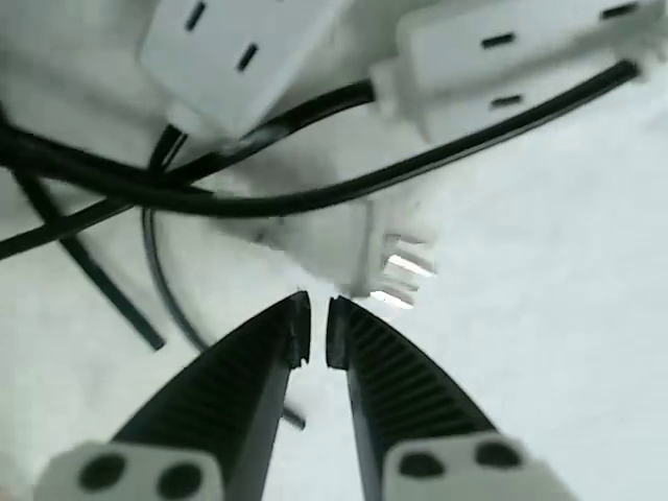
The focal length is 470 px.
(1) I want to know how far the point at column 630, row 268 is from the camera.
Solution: 14.2 centimetres.
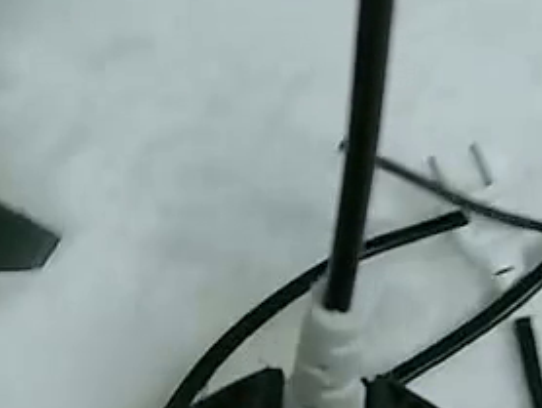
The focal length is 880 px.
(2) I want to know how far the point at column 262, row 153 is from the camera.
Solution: 28.3 centimetres.
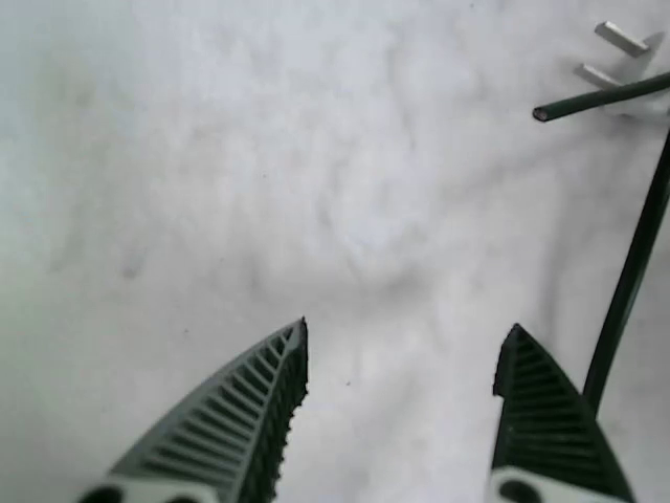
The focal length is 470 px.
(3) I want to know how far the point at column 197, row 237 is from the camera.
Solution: 14.5 centimetres.
